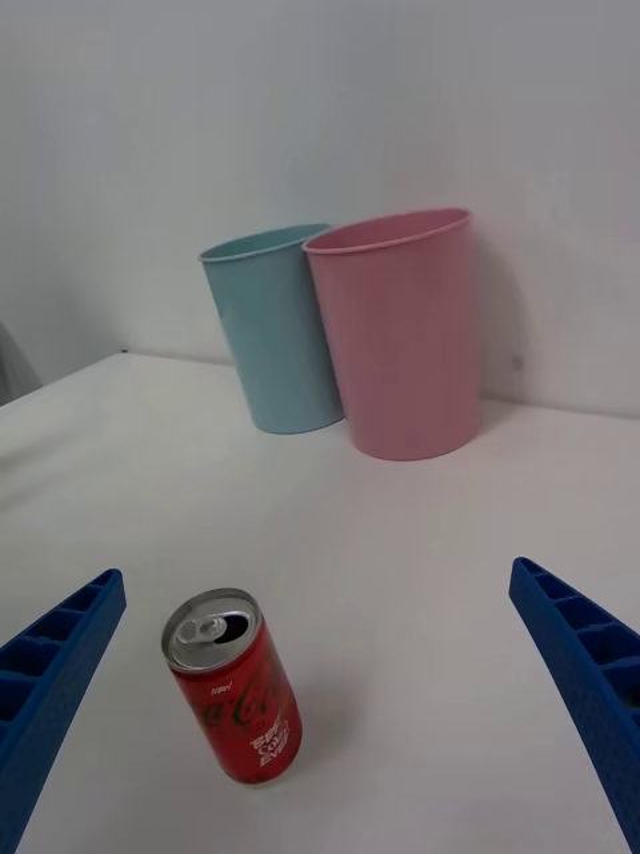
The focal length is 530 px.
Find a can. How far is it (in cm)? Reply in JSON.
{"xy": [236, 691], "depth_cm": 25.2}
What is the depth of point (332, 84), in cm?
56.2
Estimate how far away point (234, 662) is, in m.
0.246
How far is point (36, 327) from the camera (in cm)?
140.5
